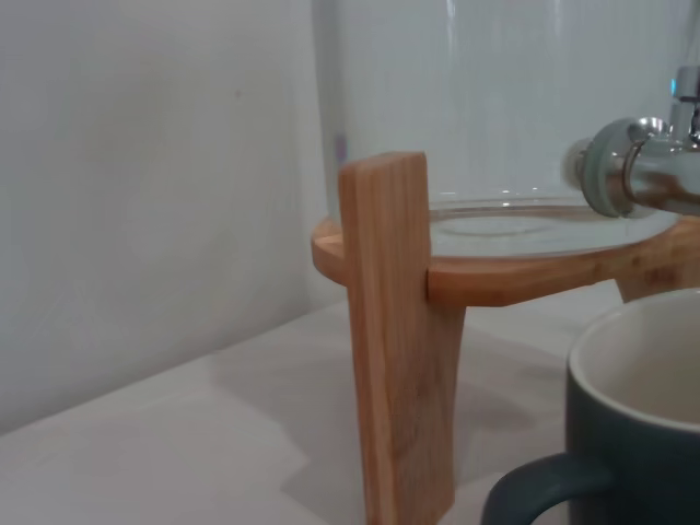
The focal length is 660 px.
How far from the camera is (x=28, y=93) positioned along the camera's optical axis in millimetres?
332

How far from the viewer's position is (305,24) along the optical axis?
0.44 metres

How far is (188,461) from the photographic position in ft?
1.02

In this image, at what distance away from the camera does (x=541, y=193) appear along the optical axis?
9.13 inches

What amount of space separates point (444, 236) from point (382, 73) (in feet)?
0.20

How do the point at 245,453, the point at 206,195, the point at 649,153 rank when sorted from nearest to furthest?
1. the point at 649,153
2. the point at 245,453
3. the point at 206,195

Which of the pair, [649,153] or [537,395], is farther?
[537,395]

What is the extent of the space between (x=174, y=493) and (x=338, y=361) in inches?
5.49

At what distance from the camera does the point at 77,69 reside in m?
0.35

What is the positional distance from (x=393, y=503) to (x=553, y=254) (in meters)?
0.10

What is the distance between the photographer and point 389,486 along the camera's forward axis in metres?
0.23

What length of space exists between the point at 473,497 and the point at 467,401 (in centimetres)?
8.0

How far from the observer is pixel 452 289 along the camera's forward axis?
0.732 ft

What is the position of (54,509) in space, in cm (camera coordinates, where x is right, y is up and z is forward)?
(-12.1, -10.3, 28.3)

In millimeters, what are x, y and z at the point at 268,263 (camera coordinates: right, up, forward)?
(-51, 2, 455)

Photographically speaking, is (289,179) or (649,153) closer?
(649,153)

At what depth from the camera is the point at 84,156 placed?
1.172 feet

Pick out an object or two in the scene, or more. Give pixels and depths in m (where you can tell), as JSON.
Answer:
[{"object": "faucet", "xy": [640, 163], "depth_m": 0.209}, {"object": "cup", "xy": [640, 438]}]
